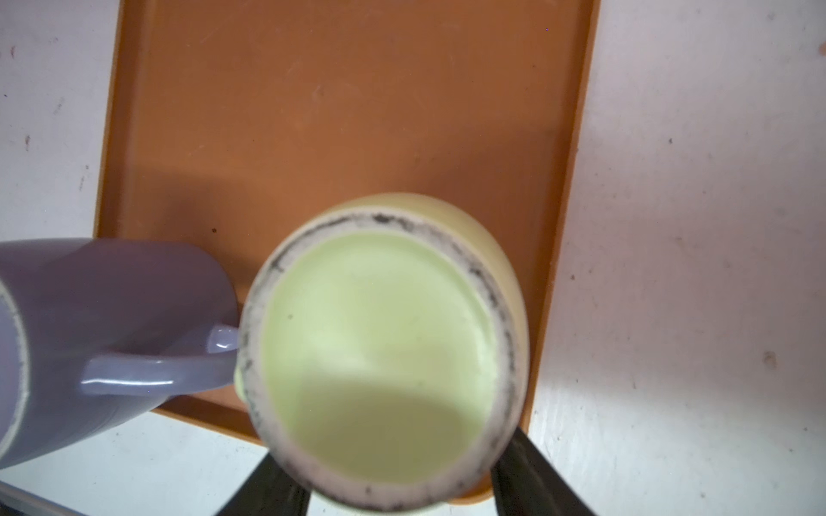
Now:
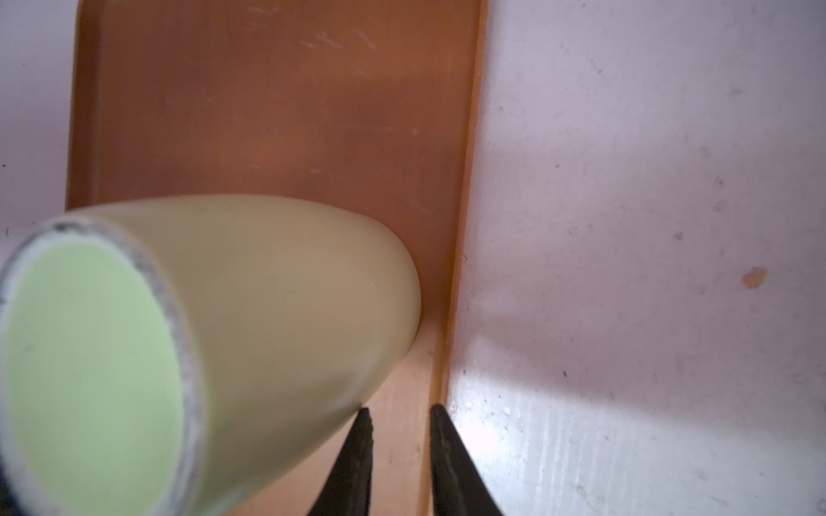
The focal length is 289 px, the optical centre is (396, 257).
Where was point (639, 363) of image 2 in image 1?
[736, 123]
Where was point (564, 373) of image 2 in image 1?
[671, 140]
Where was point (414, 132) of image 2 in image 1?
out of view
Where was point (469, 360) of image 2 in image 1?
[583, 138]
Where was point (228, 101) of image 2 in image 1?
out of view
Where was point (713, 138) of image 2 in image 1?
out of view
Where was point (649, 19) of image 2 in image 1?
out of view
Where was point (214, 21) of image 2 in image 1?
out of view
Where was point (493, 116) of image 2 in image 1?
out of view
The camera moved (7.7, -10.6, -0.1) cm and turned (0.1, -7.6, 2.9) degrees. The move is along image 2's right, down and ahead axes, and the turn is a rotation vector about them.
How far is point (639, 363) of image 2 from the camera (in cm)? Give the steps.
In image 1: (736, 123)
Lens distortion: small, but non-square pixels can throw off triangulation
Depth by eye ~ 11.5 cm
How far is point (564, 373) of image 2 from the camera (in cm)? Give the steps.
In image 1: (671, 140)
Lens distortion: small
Corrected for the turn = (671, 140) rotated by (-0.1, 7.6, -2.9) degrees = (747, 106)
Shift in y = 106 - 373 = -267 px
Pixels from centre = 106 - 257 = -151 px
Depth = (focal length * move down - pixels from centre * move ahead) / shift = (289 * (-10.6) - (-151) * (-0.1)) / (-267) = (-3063.4 - 15.1) / (-267) = -3078.5 / (-267) = 11.5 cm
